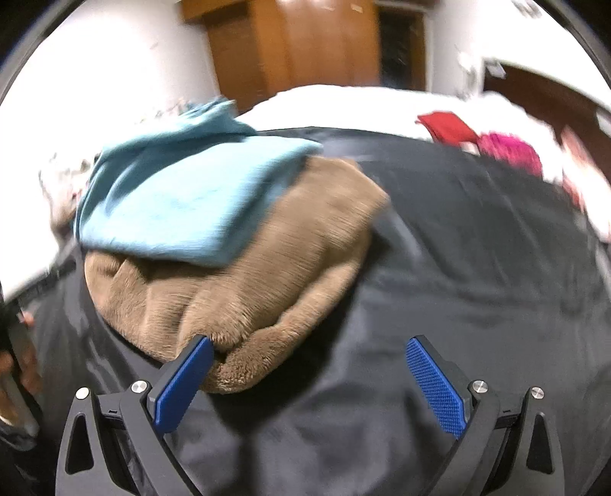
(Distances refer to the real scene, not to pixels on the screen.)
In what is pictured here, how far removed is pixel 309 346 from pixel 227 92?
168.76 inches

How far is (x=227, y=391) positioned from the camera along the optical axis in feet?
0.359

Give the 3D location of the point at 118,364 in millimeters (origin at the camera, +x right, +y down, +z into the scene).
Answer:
(-168, 84, 142)

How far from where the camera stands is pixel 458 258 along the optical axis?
0.559 feet

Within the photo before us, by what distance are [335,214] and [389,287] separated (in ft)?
0.214

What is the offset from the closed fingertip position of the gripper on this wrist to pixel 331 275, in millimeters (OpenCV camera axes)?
(13, -32, 22)

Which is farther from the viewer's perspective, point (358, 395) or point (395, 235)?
point (395, 235)

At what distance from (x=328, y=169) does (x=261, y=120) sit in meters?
0.822

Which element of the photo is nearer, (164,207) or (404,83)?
(164,207)

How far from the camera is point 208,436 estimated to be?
109 mm

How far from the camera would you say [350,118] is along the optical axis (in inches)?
35.98

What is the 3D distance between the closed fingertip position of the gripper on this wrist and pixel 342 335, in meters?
0.027

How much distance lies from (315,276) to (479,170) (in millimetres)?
333

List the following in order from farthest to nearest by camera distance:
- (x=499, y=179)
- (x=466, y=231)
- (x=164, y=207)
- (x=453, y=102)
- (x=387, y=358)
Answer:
(x=453, y=102) → (x=499, y=179) → (x=466, y=231) → (x=164, y=207) → (x=387, y=358)

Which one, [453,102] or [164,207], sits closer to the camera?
[164,207]

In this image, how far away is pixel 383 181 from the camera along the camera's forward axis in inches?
9.87

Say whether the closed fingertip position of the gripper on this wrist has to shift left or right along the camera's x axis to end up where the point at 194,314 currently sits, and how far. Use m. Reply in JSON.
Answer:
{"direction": "left", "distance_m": 0.067}

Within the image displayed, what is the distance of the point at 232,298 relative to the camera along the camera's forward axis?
4.88 inches

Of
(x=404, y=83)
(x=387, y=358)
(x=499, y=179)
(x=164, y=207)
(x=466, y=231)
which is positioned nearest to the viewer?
(x=387, y=358)

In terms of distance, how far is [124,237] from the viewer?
0.143 m

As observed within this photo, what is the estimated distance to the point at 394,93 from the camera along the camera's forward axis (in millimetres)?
1263

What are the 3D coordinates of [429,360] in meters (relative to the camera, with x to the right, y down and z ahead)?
(0.048, 0.037, 0.080)

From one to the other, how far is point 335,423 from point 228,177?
0.182 m

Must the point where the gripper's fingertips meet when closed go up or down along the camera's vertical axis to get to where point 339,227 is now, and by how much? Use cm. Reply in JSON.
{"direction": "up", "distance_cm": 6.4}

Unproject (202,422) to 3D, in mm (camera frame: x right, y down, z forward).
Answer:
(-68, 98, 115)

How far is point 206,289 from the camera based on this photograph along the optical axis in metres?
0.129

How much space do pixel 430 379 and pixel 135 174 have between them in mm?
293
